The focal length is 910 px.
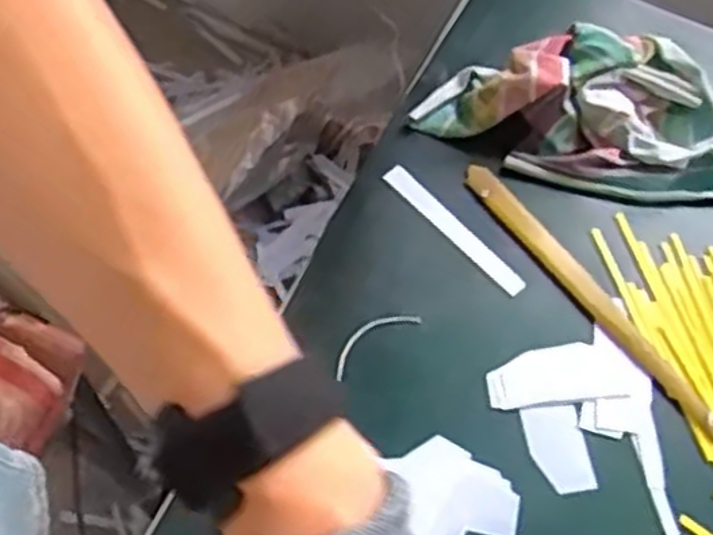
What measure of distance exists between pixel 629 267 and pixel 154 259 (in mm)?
363

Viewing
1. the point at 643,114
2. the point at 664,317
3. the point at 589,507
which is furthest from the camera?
the point at 643,114

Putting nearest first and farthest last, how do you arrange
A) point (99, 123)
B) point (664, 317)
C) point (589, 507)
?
1. point (99, 123)
2. point (589, 507)
3. point (664, 317)

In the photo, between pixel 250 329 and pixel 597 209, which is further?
pixel 597 209

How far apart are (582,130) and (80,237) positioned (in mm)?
383

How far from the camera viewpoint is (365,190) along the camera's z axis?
56.1cm

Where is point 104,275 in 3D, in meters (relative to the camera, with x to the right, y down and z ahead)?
(-0.069, 0.002, 0.250)

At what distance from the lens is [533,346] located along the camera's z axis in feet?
1.663

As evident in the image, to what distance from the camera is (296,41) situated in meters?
1.505

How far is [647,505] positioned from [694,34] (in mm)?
342

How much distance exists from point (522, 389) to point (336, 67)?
734mm

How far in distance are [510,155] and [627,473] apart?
0.203 m

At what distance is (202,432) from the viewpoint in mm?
257

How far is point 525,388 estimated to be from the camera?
49.4 cm

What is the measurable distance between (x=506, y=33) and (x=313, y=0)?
2.912 feet

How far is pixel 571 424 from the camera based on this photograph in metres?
0.487

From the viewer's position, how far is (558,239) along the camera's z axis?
549mm

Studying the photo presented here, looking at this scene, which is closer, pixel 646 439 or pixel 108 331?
pixel 108 331

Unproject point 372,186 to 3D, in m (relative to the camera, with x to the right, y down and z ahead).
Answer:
(0.010, -0.050, 0.562)

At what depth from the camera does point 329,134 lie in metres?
1.204

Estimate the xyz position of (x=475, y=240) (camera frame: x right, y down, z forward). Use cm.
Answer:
(7.1, -1.6, 54.3)

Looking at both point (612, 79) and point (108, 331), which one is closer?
point (108, 331)

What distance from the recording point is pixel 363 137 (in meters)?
1.194
